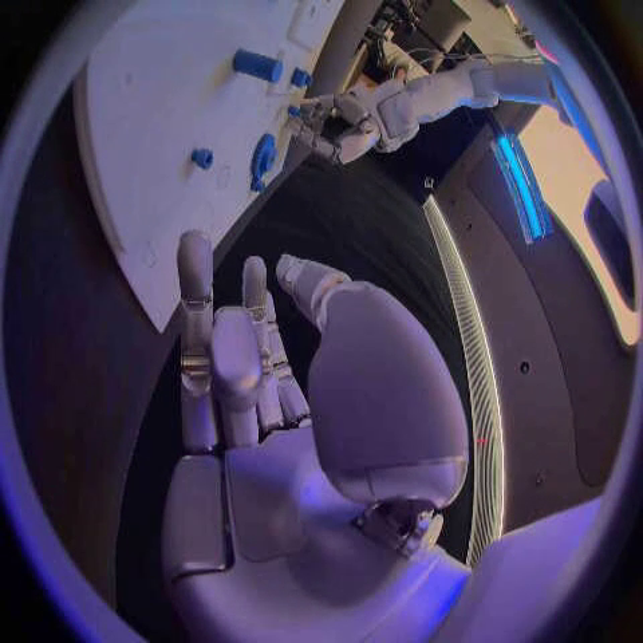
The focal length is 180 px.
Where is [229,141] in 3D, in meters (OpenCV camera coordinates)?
(-0.093, -0.151, 0.141)

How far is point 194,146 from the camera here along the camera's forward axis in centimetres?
9.9

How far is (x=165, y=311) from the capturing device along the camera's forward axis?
0.16 meters

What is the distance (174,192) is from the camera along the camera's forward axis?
10.4cm

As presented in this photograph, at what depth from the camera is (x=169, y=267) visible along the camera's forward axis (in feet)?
0.46

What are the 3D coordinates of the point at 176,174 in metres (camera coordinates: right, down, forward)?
(-0.110, -0.090, 0.096)

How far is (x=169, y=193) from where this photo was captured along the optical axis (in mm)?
99

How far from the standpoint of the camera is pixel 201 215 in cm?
16.1

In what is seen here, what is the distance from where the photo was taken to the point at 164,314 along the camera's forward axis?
156mm

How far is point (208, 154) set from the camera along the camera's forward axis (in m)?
0.10

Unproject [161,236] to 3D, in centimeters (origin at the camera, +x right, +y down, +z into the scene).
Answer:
(-13.1, -5.6, 11.0)

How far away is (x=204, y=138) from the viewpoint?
104mm
